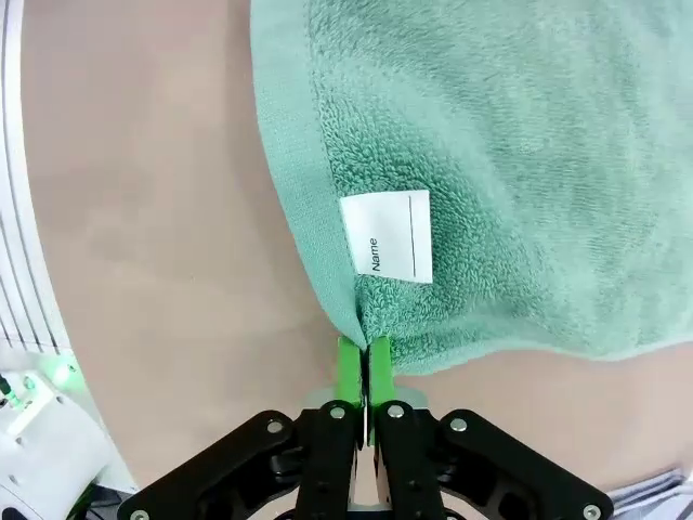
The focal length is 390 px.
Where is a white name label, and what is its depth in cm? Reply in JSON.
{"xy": [387, 236], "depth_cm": 13.5}
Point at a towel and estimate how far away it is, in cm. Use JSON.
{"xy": [488, 163], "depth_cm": 13.8}
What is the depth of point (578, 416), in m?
0.201
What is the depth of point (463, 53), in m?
0.124
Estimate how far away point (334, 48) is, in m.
0.119
